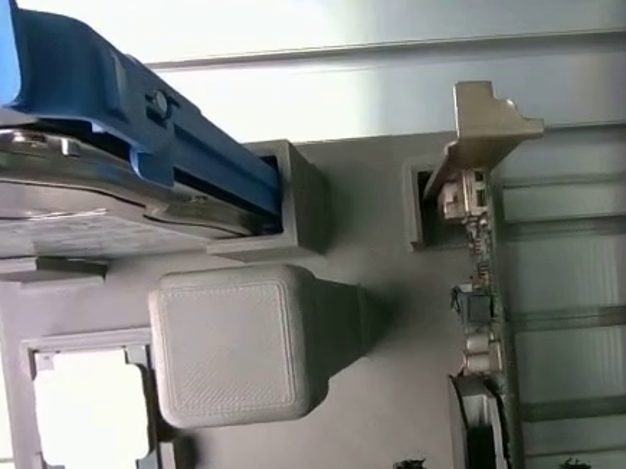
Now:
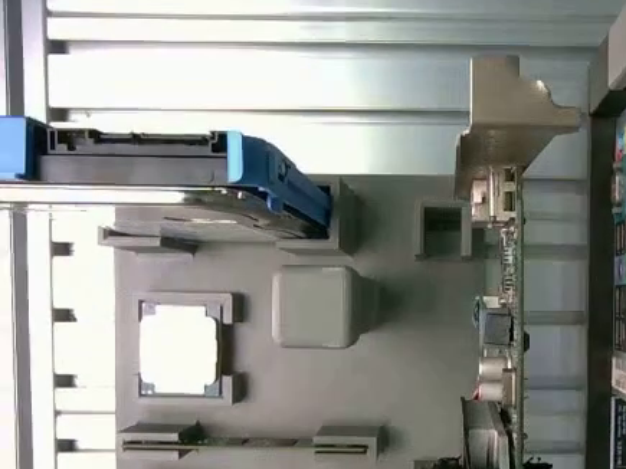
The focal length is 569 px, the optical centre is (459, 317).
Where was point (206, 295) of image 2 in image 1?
[124, 333]
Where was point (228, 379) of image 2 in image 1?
[167, 446]
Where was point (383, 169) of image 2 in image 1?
[356, 133]
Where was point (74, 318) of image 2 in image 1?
out of view
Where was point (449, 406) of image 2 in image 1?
hidden
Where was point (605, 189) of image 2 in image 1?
out of view
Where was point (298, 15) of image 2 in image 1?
out of view
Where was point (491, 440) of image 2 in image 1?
moved
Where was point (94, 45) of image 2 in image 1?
out of view
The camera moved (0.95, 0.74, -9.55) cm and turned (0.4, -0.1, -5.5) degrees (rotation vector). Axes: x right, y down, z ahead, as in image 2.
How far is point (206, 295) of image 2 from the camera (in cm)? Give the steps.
Same point in image 1: (124, 333)
Lens distortion: small
Without the rotation = (124, 333) rotated by (-0.4, 0.1, 5.5) degrees = (125, 305)
Parallax in x = 125 − 206 = -81 px
Pixels from centre = 125 − 459 = -334 px
Depth = (focal length × move right − pixels from centre × move ahead) / parallax = (569 × 0.95 − (-334) × (-9.55)) / (-81) = (540.55 − 3189.7) / (-81) = -2649.15 / (-81) = 32.7 cm
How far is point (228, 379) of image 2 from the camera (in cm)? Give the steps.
Same point in image 1: (167, 446)
Lens distortion: small
Without the rotation = (167, 446) rotated by (-0.4, 0.1, 5.5) degrees = (157, 421)
Parallax in x = 157 − 228 = -71 px
Pixels from centre = 157 − 459 = -302 px
Depth = (focal length × move right − pixels from centre × move ahead) / parallax = (569 × 0.95 − (-302) × (-9.55)) / (-71) = (540.55 − 2884.1) / (-71) = -2343.55 / (-71) = 33.0 cm
